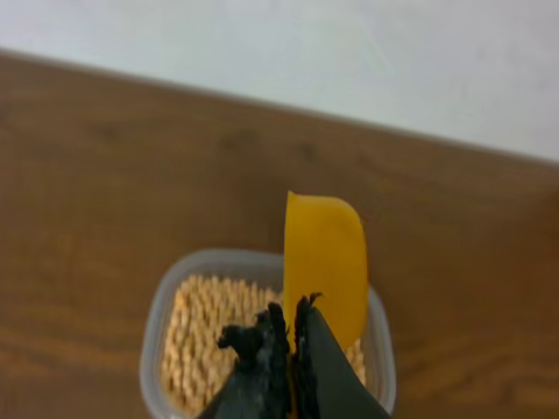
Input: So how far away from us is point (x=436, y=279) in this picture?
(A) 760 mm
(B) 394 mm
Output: B
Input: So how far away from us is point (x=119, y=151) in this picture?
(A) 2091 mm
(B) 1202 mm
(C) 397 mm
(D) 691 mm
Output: C
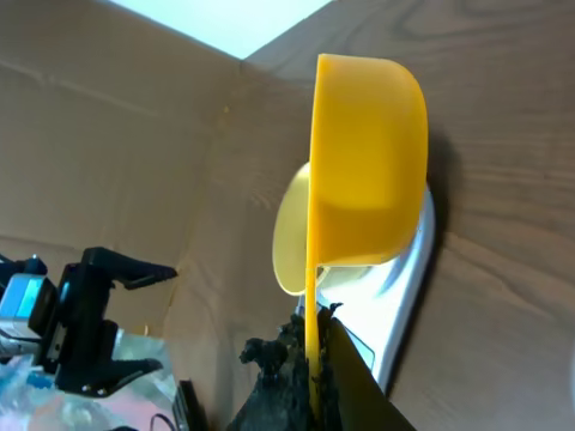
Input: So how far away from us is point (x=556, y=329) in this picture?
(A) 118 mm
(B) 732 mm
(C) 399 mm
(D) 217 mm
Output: D
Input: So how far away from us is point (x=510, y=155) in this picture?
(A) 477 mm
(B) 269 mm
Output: B
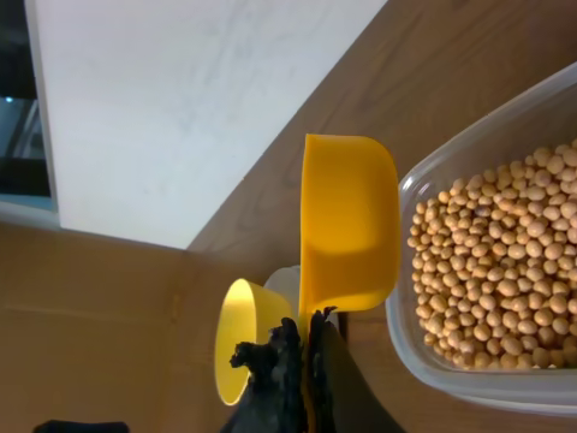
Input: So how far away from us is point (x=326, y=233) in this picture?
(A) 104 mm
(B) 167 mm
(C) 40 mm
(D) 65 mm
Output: A
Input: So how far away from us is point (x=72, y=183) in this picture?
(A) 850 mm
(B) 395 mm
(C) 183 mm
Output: A
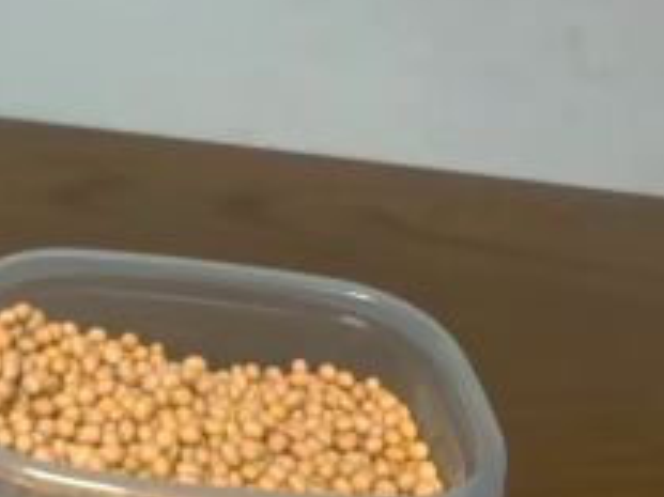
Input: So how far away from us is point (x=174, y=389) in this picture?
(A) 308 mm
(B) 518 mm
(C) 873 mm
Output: A
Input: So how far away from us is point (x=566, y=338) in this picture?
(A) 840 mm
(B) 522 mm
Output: B
